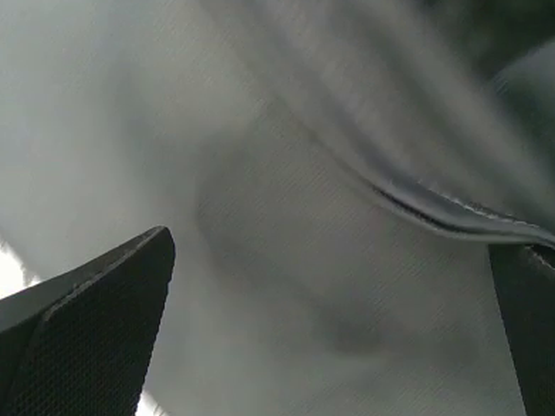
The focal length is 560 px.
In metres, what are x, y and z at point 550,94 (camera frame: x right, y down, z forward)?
(0.067, -0.028, 0.129)

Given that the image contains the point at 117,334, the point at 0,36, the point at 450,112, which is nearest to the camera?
the point at 117,334

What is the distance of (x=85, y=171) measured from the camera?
0.193 metres

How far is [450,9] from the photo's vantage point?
134 millimetres

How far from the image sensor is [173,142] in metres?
0.177

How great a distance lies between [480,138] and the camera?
0.138 meters

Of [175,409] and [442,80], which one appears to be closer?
[442,80]

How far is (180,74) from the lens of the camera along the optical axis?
0.168m

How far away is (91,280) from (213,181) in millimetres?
71

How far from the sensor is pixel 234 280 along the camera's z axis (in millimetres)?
182

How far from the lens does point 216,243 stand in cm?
18.0

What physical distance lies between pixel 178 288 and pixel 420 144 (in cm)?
9.5

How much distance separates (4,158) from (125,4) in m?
0.075

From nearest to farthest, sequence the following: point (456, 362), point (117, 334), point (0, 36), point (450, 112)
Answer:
point (117, 334) < point (450, 112) < point (456, 362) < point (0, 36)

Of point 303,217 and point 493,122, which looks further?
point 303,217

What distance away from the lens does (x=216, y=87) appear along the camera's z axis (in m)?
0.166

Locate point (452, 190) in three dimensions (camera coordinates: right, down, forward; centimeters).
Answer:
(4.7, -0.5, 14.5)

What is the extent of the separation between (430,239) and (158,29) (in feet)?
0.330

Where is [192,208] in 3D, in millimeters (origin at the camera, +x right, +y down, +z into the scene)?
(-26, 0, 180)

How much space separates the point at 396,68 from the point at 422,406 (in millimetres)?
104

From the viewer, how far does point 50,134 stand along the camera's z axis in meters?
0.193

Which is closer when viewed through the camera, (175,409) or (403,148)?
(403,148)
